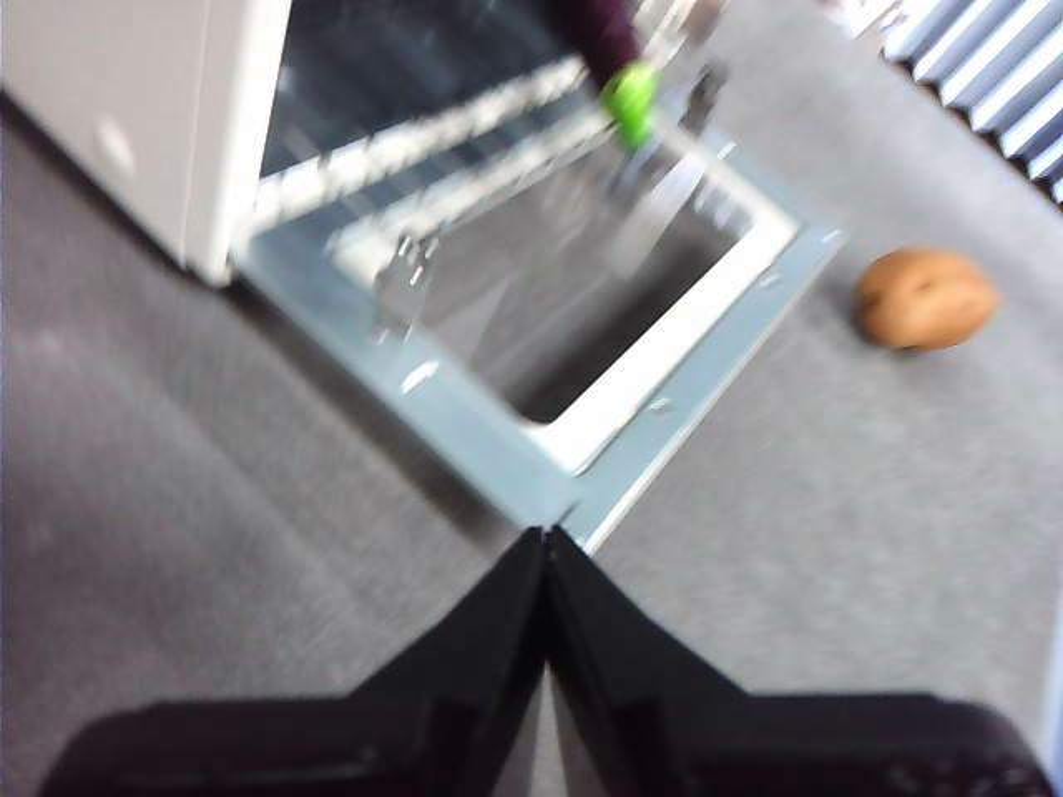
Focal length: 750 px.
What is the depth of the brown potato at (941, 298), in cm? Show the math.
True size ≈ 8.4 cm
Edge pixels: (857, 298), (999, 298)
Size in pixels = 999 - 857 = 142 px
Distance from the camera = focal length × true size / size in pixels = 750 × 8.4 / 142 = 44.4 cm
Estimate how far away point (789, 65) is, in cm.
64.0
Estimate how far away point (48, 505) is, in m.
0.235
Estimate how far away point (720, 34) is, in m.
0.615
